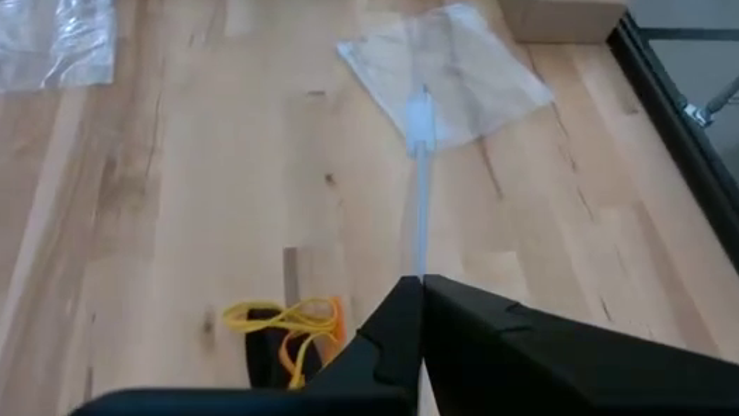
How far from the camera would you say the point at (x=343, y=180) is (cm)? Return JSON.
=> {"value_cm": 36.7}
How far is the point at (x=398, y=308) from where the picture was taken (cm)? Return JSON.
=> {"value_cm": 8.3}
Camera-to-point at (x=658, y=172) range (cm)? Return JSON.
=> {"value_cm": 40.8}
